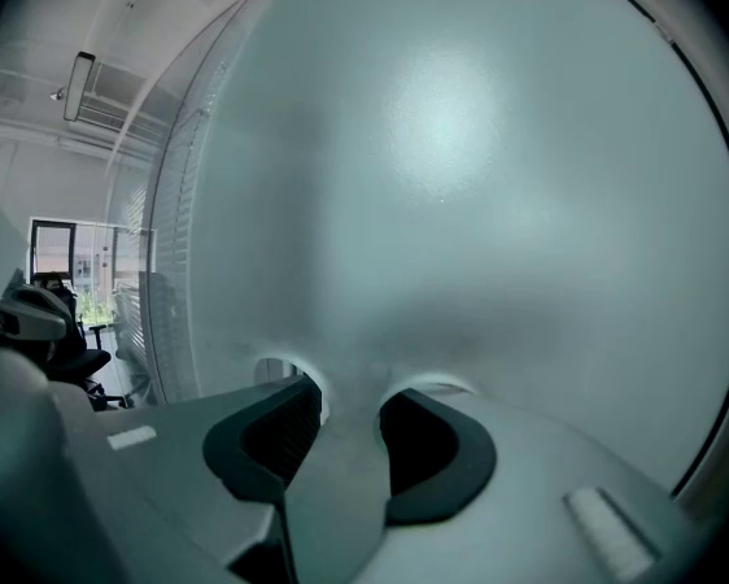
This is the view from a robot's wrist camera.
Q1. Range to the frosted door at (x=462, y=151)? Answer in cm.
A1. 14.3 cm

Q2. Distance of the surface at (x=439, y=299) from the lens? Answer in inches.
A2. 6.3 in

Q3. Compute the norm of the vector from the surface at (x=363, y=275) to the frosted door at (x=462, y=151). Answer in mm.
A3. 147 mm

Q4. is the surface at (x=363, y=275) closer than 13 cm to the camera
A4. nope

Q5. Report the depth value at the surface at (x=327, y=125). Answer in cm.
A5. 17.5 cm

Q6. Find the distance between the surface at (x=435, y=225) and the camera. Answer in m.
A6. 0.156 m

